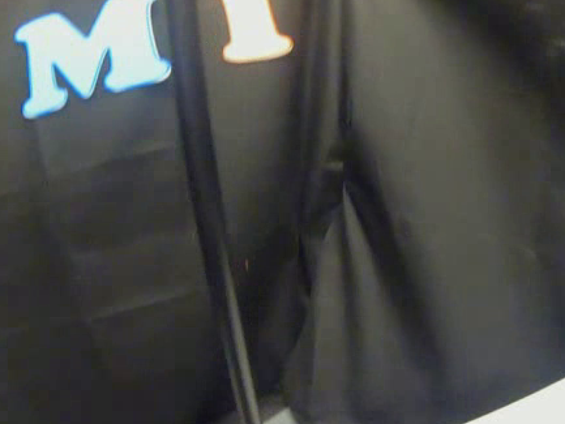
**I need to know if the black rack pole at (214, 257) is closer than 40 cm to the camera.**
yes

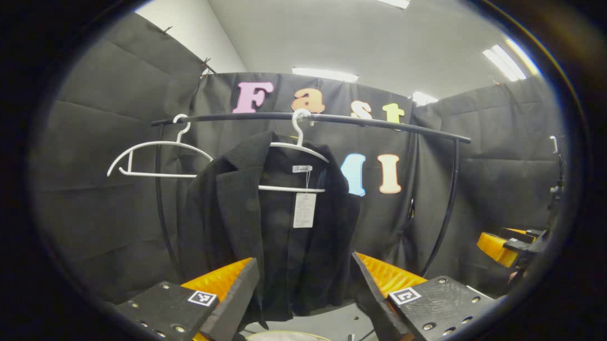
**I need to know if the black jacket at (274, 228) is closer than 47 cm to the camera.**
yes

